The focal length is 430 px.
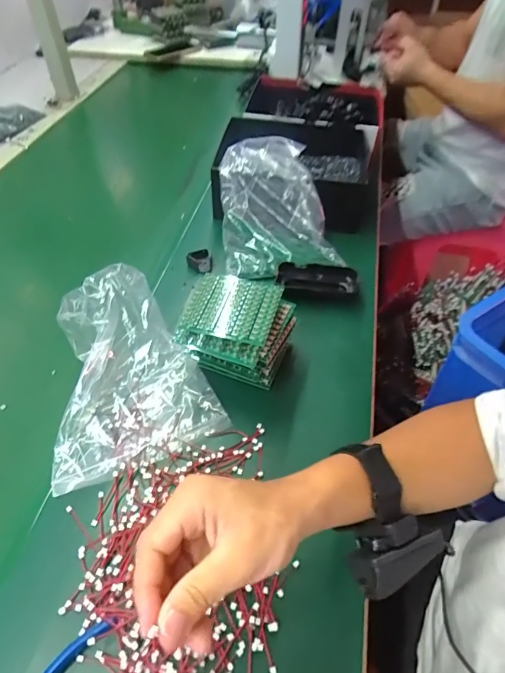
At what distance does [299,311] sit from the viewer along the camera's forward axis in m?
0.55

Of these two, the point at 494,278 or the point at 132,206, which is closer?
the point at 494,278

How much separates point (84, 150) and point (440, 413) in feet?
3.83

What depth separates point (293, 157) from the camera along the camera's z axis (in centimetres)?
59.7

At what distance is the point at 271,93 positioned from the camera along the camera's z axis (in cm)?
85.7

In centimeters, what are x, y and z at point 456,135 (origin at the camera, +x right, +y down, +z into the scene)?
(51.1, -50.5, 107.0)

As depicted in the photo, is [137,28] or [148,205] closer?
[137,28]

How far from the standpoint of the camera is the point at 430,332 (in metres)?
0.89

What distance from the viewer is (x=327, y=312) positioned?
559 millimetres

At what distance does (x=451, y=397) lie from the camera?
69.7 cm

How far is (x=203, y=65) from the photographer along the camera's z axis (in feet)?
3.92

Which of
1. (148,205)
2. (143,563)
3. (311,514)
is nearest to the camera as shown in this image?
(143,563)

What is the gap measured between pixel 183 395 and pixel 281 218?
0.30 metres

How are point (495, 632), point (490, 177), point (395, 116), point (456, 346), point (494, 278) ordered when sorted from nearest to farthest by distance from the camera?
point (495, 632) → point (456, 346) → point (494, 278) → point (490, 177) → point (395, 116)

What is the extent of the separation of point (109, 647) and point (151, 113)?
1.42 m

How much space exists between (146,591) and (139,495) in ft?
0.57

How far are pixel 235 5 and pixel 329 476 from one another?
1483 mm

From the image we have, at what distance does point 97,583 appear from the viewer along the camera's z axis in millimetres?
348

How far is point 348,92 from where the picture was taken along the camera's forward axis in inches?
34.69

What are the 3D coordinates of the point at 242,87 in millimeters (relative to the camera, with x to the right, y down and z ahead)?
(-23, -584, 1003)

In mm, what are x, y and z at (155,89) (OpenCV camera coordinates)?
(-291, -740, 1276)

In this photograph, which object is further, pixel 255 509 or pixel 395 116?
pixel 395 116

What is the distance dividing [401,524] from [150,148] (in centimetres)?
149.3
